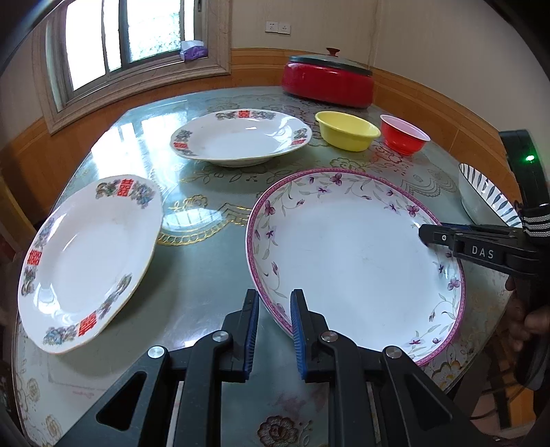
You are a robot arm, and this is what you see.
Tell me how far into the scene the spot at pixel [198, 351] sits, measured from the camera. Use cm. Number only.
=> 6.6
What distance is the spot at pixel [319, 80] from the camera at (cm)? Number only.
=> 48.2
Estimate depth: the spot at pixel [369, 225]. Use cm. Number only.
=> 19.4
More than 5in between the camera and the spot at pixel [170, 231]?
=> yes
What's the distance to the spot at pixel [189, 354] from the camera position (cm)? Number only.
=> 6.8
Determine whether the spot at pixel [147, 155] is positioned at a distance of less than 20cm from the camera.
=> no
